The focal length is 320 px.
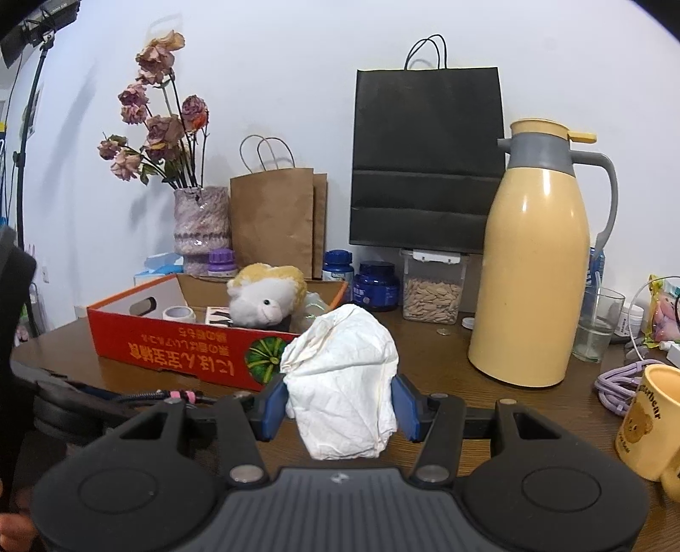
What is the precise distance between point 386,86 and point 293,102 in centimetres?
24.0

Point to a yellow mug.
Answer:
(650, 425)

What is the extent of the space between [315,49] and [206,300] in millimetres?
593

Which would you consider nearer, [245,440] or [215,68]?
[245,440]

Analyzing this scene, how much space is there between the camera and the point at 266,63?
565 millimetres

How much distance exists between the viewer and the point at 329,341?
14.8 centimetres

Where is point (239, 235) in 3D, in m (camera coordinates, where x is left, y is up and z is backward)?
(0.216, 0.152, -0.642)

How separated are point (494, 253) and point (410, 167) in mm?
220

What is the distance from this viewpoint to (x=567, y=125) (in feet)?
1.424

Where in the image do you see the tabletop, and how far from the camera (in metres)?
(446,365), 0.378 metres

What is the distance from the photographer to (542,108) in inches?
17.38

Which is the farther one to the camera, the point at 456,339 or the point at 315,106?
the point at 315,106

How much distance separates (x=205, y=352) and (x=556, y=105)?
2.442 ft

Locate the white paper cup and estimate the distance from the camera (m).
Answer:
(344, 382), 0.131 m

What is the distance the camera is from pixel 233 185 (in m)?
0.627

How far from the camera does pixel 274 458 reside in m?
0.218

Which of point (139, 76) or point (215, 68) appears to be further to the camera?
point (215, 68)

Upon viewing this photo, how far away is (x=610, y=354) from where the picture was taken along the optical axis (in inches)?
15.05

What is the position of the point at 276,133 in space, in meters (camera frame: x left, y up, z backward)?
(0.143, 0.383, -0.614)

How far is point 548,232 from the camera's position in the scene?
0.271 m
